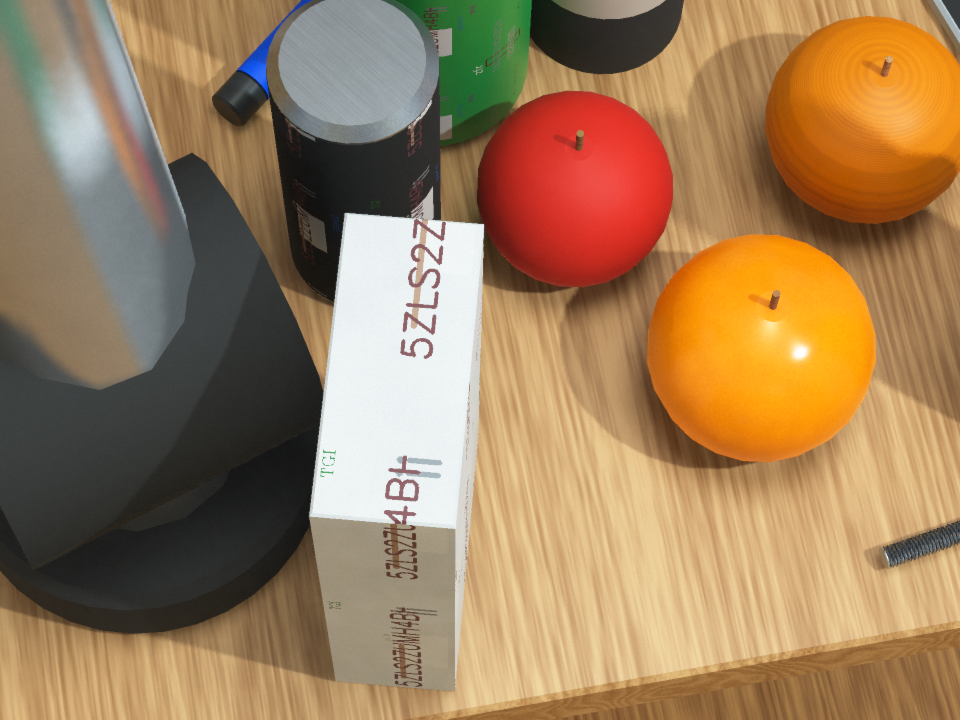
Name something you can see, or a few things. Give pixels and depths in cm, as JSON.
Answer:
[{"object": "can", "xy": [352, 123], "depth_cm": 76.9}]

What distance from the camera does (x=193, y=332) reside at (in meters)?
0.743

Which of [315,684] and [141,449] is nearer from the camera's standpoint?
[141,449]

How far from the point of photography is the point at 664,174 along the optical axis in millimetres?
861

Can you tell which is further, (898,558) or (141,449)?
(898,558)

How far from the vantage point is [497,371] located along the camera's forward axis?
883 mm

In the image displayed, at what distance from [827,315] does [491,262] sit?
0.135 metres

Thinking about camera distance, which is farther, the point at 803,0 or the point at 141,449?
the point at 803,0

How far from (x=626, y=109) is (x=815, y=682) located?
84.5 centimetres

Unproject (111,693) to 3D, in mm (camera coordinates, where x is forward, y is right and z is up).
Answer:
(839, -121, -110)

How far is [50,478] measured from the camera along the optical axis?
0.739 meters

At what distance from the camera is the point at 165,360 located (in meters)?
0.741

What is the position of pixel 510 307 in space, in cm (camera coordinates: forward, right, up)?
(89.3, 1.1, 1.8)

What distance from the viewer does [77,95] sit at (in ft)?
2.172

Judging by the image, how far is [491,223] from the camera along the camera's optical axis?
0.864 meters

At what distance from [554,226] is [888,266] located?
13.1cm

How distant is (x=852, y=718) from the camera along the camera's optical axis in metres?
1.631

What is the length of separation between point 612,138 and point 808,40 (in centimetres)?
8.2
